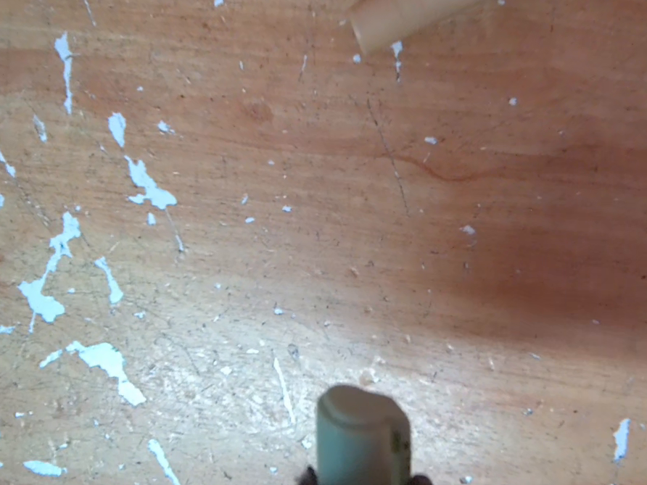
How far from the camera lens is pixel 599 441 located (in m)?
0.143

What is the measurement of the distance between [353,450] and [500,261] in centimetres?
8.1

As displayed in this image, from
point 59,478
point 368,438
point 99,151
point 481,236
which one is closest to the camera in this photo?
point 368,438

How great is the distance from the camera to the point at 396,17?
5.04 inches

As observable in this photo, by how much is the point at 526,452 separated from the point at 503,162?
0.084 m

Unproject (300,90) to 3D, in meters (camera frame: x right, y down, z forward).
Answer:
(-0.006, -0.043, 0.146)

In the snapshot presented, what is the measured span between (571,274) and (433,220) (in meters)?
0.043

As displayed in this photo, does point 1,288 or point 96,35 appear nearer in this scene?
point 96,35

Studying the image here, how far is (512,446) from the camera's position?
14.9 centimetres

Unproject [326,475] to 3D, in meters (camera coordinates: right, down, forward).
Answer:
(0.001, 0.037, 0.084)

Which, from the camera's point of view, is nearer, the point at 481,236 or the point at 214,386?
the point at 481,236

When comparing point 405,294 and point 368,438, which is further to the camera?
point 405,294

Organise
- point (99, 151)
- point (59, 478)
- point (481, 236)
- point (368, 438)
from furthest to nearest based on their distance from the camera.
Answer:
point (59, 478), point (99, 151), point (481, 236), point (368, 438)

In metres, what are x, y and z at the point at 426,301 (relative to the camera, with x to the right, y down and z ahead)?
(0.032, 0.017, 0.148)

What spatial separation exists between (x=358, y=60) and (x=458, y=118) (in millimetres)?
33

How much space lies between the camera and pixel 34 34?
16.3 centimetres

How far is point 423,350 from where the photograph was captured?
0.493ft

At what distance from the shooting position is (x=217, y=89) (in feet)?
0.499

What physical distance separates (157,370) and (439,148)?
11.6 centimetres

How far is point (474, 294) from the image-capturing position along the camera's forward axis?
144mm

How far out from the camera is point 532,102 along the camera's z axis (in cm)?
13.2

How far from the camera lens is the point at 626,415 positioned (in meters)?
0.140

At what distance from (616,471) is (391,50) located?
0.448 feet
